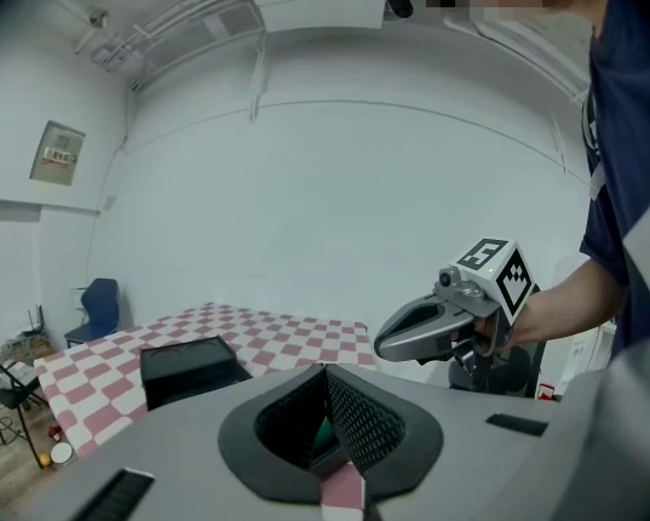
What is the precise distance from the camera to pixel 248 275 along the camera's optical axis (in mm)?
1065

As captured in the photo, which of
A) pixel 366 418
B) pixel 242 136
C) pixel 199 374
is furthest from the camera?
pixel 242 136

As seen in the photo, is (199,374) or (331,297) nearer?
(199,374)

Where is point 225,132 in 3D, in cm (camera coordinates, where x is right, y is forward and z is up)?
(-70.4, 107.7, 92.7)

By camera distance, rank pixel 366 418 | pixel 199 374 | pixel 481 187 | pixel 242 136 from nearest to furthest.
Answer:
pixel 366 418
pixel 199 374
pixel 481 187
pixel 242 136

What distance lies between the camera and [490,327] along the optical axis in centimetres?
14.2

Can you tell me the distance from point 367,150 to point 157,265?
171.7cm

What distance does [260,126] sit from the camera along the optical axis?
3.440 feet

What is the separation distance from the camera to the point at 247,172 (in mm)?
1059

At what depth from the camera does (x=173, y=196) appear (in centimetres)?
112.6

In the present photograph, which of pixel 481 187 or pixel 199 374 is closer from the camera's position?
pixel 199 374

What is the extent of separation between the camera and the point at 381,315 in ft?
3.248

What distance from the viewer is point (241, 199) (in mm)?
1063

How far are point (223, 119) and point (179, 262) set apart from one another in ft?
3.636

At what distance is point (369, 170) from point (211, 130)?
3.951 feet

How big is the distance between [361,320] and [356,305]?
92 mm

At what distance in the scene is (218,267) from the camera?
108.6 cm

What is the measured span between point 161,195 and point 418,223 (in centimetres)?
186.8

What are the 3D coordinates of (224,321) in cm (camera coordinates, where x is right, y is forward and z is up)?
(-50.9, 82.2, -30.5)

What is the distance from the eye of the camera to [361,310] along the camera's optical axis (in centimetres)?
100.1

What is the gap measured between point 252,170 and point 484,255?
1.229 m

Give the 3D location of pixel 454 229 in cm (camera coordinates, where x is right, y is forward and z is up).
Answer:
(75.8, 94.0, 19.0)
